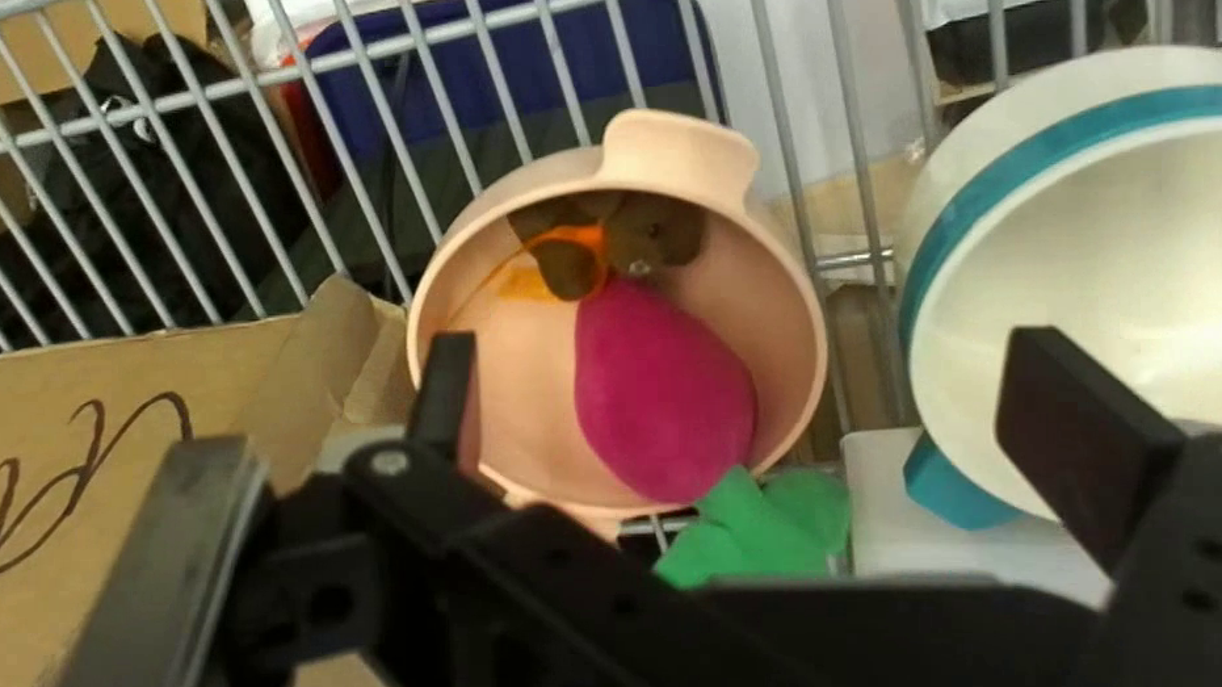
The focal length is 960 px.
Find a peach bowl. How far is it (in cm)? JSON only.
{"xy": [521, 384], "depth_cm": 31.2}
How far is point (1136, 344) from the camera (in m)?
0.28
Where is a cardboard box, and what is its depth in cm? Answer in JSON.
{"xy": [50, 502], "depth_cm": 29.0}
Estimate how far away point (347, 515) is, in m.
0.11
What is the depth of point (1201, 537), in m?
0.09
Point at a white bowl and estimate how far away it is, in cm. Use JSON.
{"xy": [1151, 238], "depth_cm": 26.9}
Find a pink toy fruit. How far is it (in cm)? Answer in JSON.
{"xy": [663, 397], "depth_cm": 28.8}
